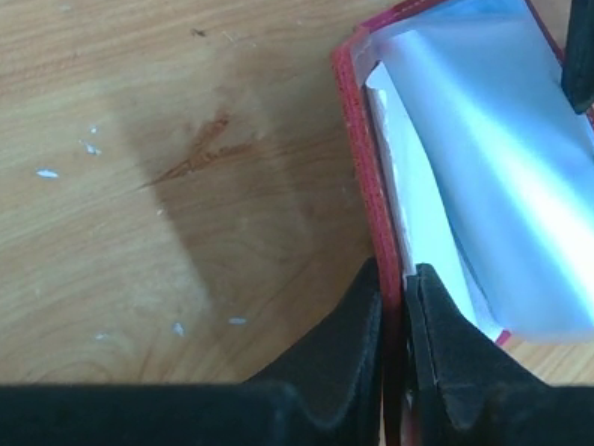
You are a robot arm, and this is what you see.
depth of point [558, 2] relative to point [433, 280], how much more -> 10.2 centimeters
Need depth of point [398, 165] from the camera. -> 15.8 centimeters
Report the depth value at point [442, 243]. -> 17.0 centimeters
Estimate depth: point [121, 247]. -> 15.7 centimeters
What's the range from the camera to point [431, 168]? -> 17.8 centimeters
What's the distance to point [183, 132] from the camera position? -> 16.7 centimeters
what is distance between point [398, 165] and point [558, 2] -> 12.4 centimeters
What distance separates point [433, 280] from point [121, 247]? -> 7.3 centimeters
